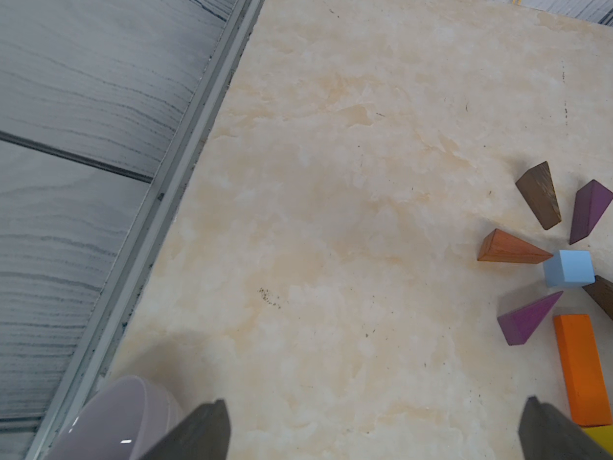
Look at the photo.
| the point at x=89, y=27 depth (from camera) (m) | 0.326 |
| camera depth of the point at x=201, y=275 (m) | 0.337 |
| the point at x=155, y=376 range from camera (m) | 0.315 |
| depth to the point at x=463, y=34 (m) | 0.399 |
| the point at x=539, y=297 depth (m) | 0.289 |
